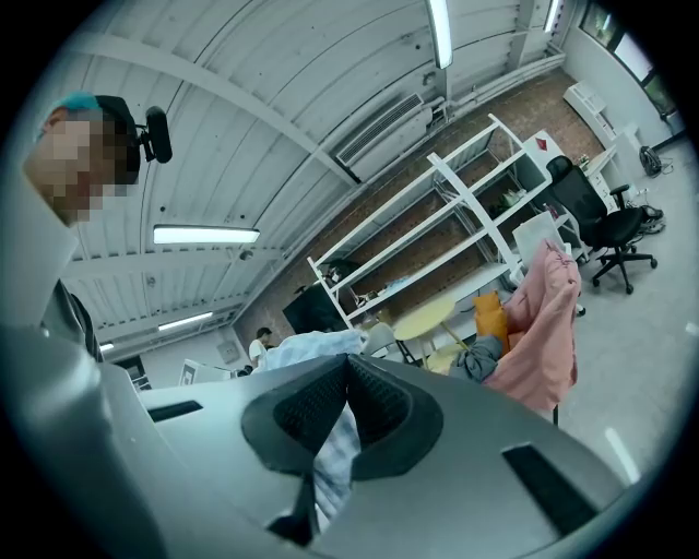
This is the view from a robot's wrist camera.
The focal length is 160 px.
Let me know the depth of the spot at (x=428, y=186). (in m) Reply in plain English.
From where the picture was taken, the spot at (x=428, y=186) is about 1.934 meters away.
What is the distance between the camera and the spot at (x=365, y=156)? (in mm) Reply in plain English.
The camera sees the spot at (x=365, y=156) at a depth of 1830 millimeters.
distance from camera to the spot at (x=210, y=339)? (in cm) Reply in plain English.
Looking through the camera, the spot at (x=210, y=339) is about 415.1 centimeters away.
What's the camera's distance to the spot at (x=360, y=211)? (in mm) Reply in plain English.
Along the camera's viewing axis, the spot at (x=360, y=211) is 2551 millimeters out.
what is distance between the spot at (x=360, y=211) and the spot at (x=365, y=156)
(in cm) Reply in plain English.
The estimated distance from the spot at (x=365, y=156) to the spot at (x=360, y=211) is 86.4 centimeters.
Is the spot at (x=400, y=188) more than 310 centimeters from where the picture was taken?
no
